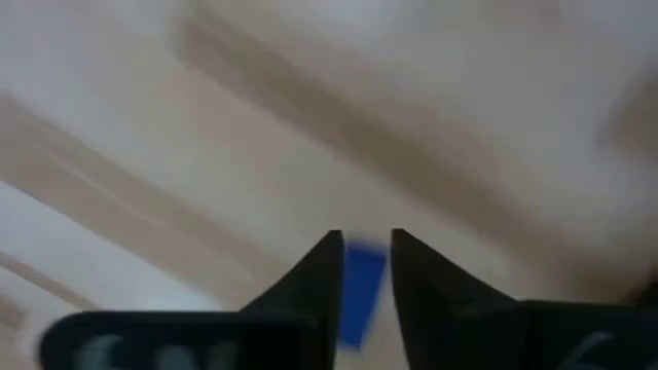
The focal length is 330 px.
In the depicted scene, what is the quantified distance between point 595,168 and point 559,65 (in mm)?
42

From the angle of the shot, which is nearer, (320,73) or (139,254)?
(320,73)

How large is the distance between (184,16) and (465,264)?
0.496 feet

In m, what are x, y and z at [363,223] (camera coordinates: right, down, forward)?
(0.013, 0.015, 0.141)

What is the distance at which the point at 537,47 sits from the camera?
11.9cm

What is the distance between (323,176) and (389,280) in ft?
0.175

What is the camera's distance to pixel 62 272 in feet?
0.532

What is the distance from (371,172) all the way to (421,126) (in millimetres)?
26

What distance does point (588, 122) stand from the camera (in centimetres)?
12.3

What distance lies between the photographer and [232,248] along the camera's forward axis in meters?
0.150

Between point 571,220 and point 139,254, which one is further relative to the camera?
point 139,254

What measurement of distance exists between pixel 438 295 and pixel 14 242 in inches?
7.81

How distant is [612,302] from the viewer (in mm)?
138

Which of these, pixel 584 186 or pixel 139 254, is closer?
pixel 584 186

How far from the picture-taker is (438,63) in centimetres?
12.4

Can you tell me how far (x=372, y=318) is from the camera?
0.151 metres

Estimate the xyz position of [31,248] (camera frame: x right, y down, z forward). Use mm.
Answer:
(-147, 30, 160)

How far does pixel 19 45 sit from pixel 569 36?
21.5 centimetres

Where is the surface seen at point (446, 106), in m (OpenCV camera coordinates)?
(0.043, -0.031, 0.127)

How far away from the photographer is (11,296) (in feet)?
0.552

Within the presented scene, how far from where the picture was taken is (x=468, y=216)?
5.36 inches
